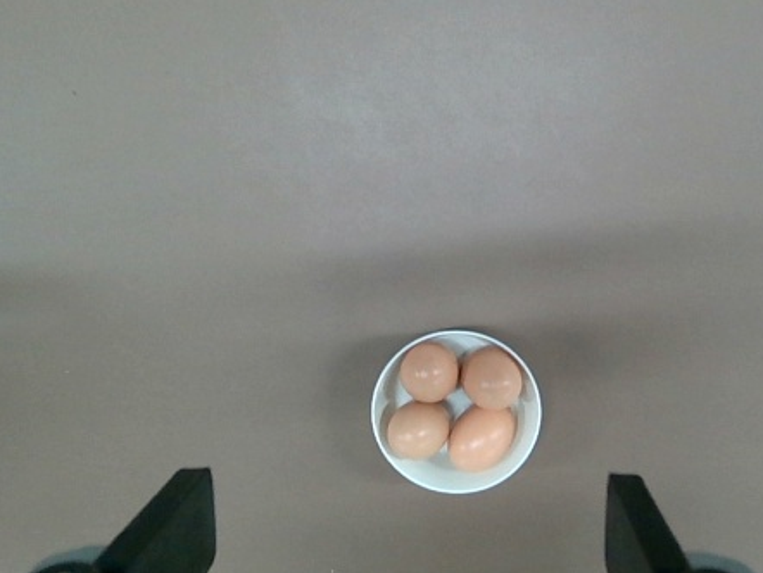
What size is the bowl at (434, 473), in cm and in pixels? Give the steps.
True span ≈ 12.2 cm
Edges: (372, 411), (541, 411)
Span in pixels = 541 - 372 = 169 px
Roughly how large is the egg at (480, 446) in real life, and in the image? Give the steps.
True span ≈ 4.2 cm
Edges: (478, 469), (485, 409)
Span in pixels = sqrt((485 - 478)^2 + (469 - 409)^2) = 60 px
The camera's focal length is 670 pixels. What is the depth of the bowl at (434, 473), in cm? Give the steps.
Distance = focal length * true span / span in pixels = 670 * 12.2 / 169 = 48.4 cm
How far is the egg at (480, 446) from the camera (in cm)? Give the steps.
Distance = focal length * true span / span in pixels = 670 * 4.2 / 60 = 46.9 cm
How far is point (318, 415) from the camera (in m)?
0.516
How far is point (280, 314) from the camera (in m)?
0.507
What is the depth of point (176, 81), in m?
0.487
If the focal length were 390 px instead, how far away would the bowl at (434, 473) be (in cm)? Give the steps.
Distance = focal length * true span / span in pixels = 390 * 12.2 / 169 = 28.2 cm
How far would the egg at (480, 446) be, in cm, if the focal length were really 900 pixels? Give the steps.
Distance = focal length * true span / span in pixels = 900 * 4.2 / 60 = 63.0 cm
